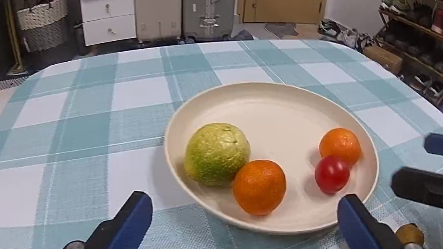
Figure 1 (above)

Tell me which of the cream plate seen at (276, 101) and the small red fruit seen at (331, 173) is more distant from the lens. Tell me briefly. The cream plate.
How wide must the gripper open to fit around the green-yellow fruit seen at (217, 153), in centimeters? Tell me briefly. Around 4.7 centimeters across.
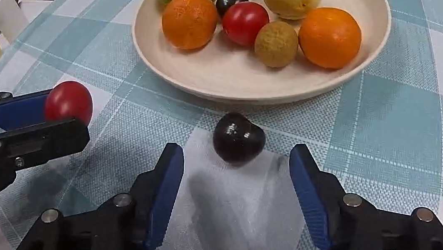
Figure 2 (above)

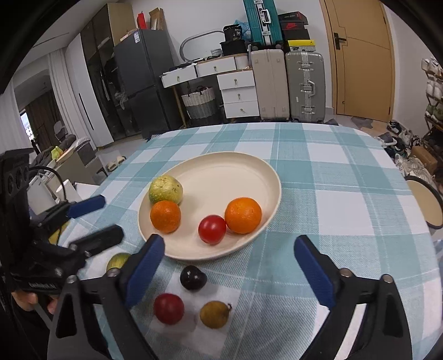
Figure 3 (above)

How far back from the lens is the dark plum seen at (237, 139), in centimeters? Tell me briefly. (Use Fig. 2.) 11.9 centimeters.
